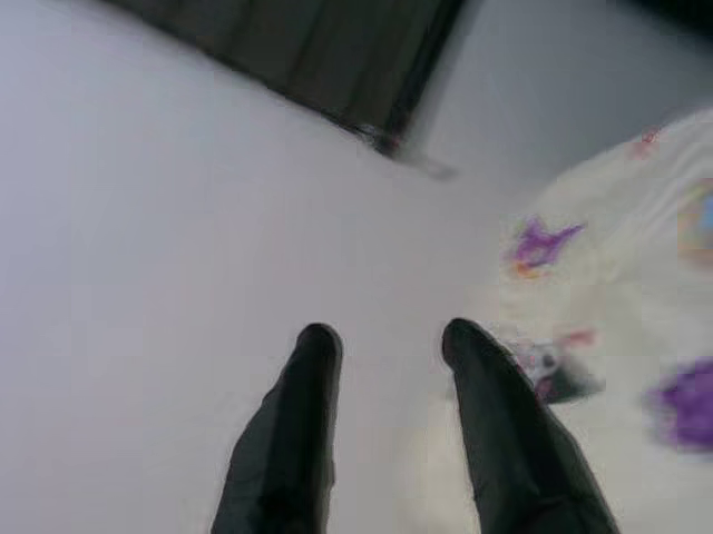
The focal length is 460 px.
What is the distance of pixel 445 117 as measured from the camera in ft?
2.90

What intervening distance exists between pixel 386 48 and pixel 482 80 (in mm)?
201

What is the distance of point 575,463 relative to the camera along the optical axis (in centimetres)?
6.7

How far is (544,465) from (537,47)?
39.89 inches

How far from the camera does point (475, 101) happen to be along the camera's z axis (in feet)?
2.92

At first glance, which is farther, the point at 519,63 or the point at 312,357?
the point at 519,63

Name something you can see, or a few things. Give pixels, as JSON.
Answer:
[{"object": "comforter", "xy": [623, 333]}]

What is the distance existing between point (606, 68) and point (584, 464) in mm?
1036

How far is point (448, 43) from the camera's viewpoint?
0.90m

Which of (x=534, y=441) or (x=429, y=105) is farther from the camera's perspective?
(x=429, y=105)

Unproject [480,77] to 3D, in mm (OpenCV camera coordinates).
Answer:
(241, -375, 896)

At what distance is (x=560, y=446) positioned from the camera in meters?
0.07

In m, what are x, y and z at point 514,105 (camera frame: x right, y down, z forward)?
(0.304, -0.317, 0.889)

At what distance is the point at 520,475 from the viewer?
67 millimetres

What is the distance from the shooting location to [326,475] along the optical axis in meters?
0.07

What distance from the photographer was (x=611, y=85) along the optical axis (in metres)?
0.89

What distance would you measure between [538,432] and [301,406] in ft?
0.12

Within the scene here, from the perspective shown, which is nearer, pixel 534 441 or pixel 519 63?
pixel 534 441
